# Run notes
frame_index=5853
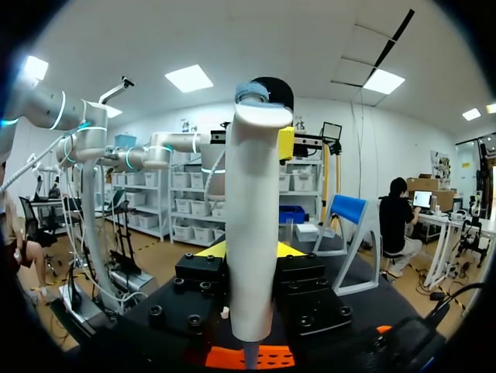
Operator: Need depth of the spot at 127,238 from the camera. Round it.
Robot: 1.4 meters.
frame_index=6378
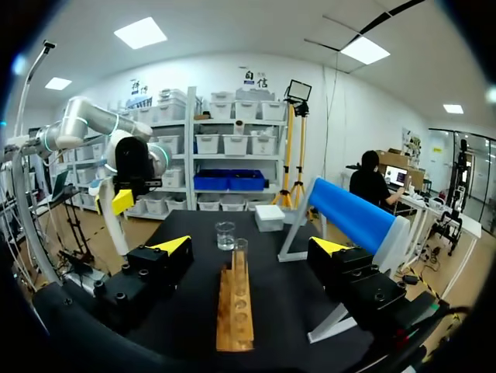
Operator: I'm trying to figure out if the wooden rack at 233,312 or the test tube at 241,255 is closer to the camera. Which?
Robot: The wooden rack.
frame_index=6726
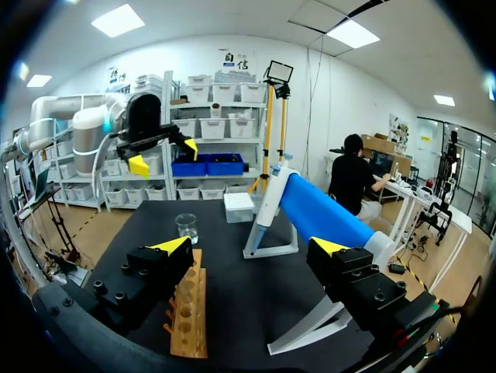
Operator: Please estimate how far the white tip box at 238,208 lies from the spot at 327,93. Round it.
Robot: 2.7 meters.
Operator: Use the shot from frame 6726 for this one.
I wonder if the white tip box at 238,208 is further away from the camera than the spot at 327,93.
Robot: Nope.
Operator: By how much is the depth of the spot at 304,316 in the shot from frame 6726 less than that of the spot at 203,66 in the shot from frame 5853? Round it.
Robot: 1.6 meters.
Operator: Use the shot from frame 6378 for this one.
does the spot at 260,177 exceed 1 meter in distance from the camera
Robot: Yep.
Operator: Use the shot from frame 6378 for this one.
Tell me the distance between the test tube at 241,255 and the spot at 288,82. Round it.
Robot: 2.6 meters.
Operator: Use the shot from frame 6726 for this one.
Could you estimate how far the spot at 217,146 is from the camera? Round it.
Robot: 2.3 meters.
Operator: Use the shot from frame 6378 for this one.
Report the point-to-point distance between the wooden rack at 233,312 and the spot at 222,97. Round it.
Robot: 2.1 meters.
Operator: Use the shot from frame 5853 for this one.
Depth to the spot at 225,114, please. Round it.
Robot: 2.9 meters.
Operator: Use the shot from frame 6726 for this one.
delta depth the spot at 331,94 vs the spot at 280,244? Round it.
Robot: 1.8 meters.
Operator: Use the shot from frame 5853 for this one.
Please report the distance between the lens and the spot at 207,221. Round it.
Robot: 2.7 meters.
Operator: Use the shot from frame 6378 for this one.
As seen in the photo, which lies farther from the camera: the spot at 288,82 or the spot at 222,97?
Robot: The spot at 288,82.
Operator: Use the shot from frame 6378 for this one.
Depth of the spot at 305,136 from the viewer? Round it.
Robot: 2.4 meters.
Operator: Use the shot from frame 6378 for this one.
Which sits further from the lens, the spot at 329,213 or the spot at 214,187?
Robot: The spot at 214,187.
